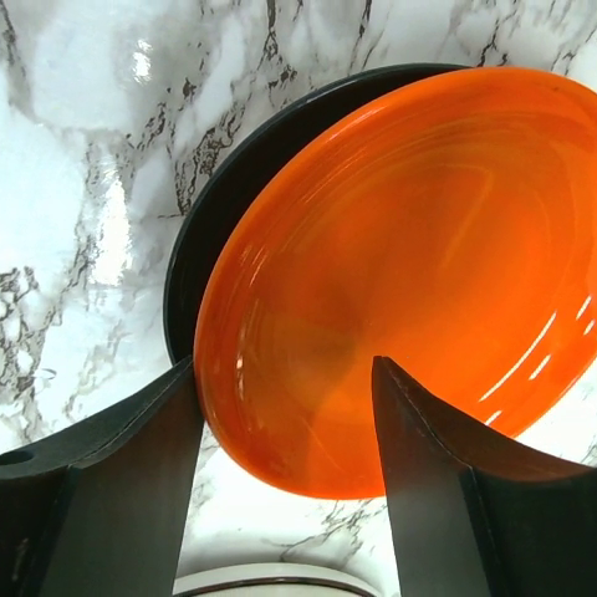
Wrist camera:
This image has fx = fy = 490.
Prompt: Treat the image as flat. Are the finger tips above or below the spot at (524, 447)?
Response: The finger tips appear above the spot at (524, 447) in the image.

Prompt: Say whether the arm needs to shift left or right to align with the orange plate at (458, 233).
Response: That's right.

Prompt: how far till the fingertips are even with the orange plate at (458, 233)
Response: 3.9 centimetres along the approach axis.

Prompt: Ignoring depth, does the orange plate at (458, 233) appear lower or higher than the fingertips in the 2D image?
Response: In the 2D image, the orange plate at (458, 233) appears higher than the fingertips.

